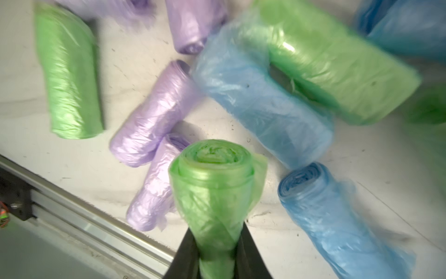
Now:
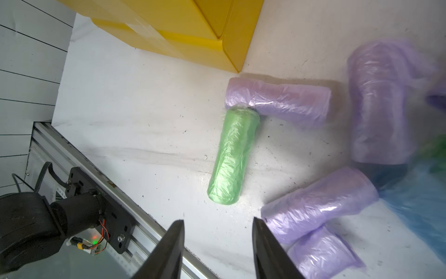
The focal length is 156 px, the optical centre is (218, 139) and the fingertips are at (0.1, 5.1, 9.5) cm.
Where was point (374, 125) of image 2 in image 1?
out of view
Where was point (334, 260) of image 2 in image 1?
[169, 166]
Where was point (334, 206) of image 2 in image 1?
[160, 111]
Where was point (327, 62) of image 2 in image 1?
out of view
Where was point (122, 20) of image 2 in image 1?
out of view
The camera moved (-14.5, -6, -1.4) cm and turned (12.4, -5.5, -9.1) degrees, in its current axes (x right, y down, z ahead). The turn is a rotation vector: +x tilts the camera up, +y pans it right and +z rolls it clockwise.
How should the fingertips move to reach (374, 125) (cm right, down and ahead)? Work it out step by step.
Same point in image 1: out of view, so can't triangulate
Depth by eye ≈ 14.1 cm
Right of the camera = (x − centre x) × depth ÷ focal length = (374 − 218) × 14.1 ÷ 156 = 14.1 cm
Down from the camera = (y − centre y) × depth ÷ focal length = (125 − 139) × 14.1 ÷ 156 = -1.3 cm
Offset = (right, down, depth) − fingertips = (14.1, -1.3, 14.1) − (0.1, 5.1, 9.5) = (14.0, -6.4, 4.6) cm
If I closed now, would that point be between the fingertips? no
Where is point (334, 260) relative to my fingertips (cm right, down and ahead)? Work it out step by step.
Same point in image 1: (169, 166)
Lens distortion: small
Corrected for the turn = (169, 166) rotated by (-12.4, 5.5, 9.1) degrees = (176, 194)
Parallax in x = 176 − 334 = -158 px
Pixels from centre = 176 − 218 = -42 px
Depth = (focal length × move right − pixels from centre × move ahead) ÷ parallax = (156 × (-14.5) − (-42) × (-1.4)) ÷ (-158) = (-2262 − 58.8) ÷ (-158) = -2320.8 ÷ (-158) = 14.7 cm
Right of the camera ≈ 11.0 cm
Down from the camera ≈ 10.6 cm
Offset = (right, down, depth) − fingertips = (11.0, 10.6, 14.7) − (0.1, 5.1, 9.5) = (10.9, 5.5, 5.2) cm
If I closed now, would that point be between the fingertips? no
